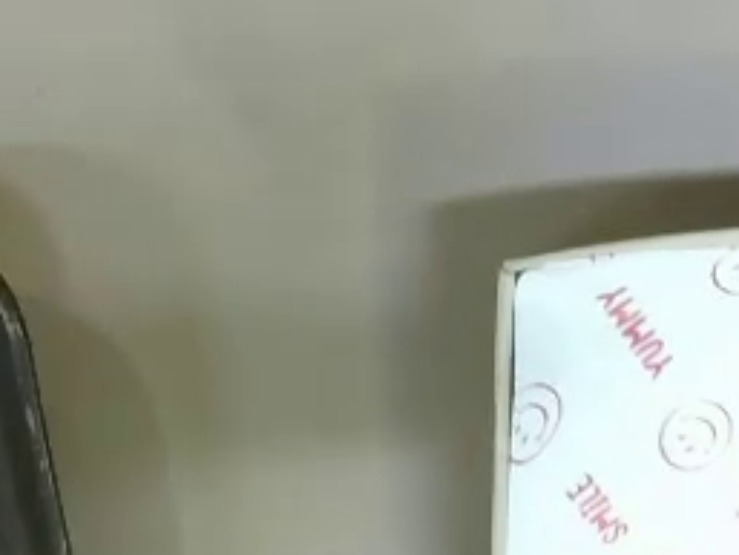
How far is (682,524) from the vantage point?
23.4 centimetres

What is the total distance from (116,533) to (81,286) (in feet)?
0.194

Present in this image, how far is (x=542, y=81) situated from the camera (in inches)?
8.22

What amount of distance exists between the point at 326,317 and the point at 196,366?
1.17 inches

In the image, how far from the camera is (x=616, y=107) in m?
0.211

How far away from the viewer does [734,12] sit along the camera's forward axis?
0.678 ft

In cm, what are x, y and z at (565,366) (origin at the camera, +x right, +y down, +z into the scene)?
(4.2, 1.9, 22.1)

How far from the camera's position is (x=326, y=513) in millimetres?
230

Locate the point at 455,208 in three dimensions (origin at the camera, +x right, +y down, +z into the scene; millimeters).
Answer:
(18, -14, 214)

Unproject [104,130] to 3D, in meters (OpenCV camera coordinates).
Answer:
(-0.054, -0.030, 0.207)

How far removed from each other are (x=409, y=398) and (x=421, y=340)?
0.013m

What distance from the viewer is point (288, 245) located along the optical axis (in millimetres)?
215

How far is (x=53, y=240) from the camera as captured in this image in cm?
21.2

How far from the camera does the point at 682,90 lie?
0.210 meters

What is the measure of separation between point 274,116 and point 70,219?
0.048 metres

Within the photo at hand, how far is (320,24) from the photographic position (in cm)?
20.4

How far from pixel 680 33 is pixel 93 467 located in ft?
0.520

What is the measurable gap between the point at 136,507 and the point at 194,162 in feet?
0.261
